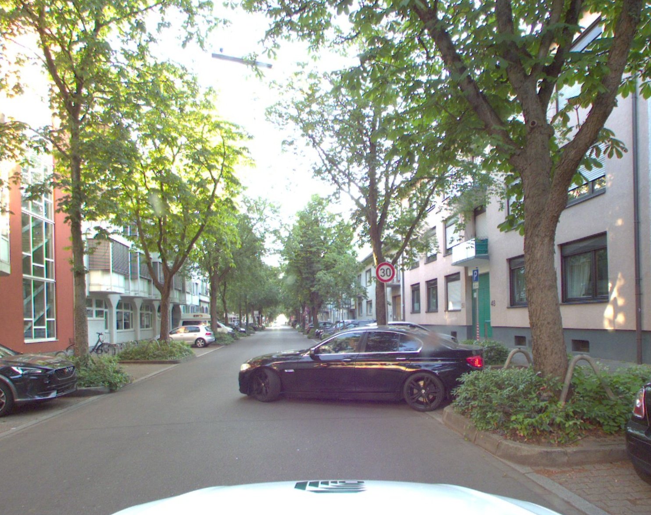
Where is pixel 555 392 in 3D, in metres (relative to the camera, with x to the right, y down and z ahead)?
(2.80, 1.63, 5.01)

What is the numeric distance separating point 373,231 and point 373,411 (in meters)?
6.59

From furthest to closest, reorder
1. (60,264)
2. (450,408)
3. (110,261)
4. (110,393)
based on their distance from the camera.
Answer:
1. (110,261)
2. (60,264)
3. (110,393)
4. (450,408)

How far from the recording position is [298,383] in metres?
7.79

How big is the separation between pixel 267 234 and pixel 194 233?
1160 centimetres

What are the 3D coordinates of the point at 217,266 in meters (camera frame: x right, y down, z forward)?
(-8.24, 0.78, 32.75)

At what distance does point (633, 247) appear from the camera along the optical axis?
438 inches

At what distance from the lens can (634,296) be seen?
35.8 ft

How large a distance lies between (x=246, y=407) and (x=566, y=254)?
38.1 ft

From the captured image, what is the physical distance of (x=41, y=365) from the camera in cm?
787

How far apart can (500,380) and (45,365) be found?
8051 millimetres

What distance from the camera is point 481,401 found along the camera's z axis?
525 cm

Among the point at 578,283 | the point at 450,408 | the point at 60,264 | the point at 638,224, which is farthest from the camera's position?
the point at 60,264

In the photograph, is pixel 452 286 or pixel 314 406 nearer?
pixel 314 406

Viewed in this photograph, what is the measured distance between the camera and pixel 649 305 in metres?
10.4

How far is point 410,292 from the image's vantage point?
29999 mm

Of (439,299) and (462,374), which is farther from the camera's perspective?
(439,299)

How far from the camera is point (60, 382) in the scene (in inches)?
313

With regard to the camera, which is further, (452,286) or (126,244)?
(126,244)

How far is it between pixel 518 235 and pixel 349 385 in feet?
38.8

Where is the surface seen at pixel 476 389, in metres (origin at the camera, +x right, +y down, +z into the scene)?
(2.12, 1.83, 5.78)

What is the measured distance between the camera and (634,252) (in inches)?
434

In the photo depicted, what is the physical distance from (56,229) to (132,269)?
7477 millimetres
